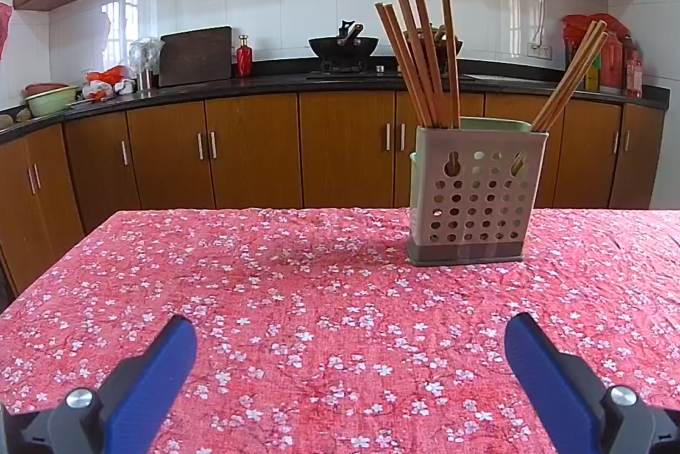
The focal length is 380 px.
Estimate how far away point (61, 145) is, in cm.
136.0
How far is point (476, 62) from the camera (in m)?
1.916
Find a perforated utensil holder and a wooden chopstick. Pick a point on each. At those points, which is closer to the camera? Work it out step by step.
Perforated utensil holder: at (470, 206), depth ~ 36.2 cm
Wooden chopstick: at (385, 11), depth ~ 25.7 cm
Depths: 25.7 < 36.2
Closer: wooden chopstick
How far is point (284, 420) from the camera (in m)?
0.208
